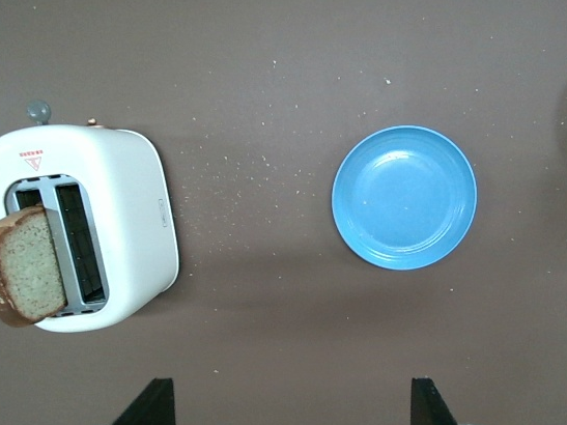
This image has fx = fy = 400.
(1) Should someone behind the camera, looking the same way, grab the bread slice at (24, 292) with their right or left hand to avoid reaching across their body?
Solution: left
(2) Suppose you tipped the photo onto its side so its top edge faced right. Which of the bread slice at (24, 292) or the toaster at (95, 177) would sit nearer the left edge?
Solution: the bread slice
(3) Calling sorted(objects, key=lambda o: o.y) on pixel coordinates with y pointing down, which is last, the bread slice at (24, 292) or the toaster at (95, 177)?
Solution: the bread slice
